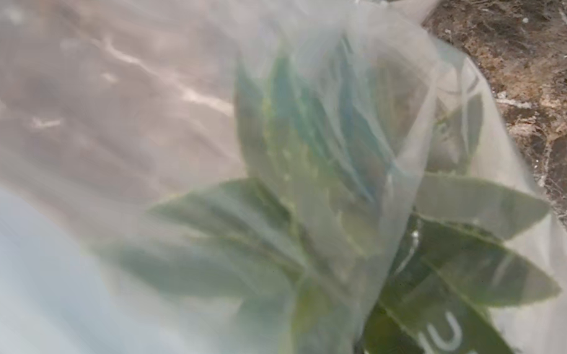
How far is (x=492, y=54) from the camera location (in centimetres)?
30.8

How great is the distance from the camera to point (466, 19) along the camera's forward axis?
310 millimetres

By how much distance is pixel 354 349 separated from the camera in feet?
0.303

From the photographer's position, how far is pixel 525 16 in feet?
0.985

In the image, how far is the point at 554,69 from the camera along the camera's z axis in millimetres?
299

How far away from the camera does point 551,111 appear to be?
302mm
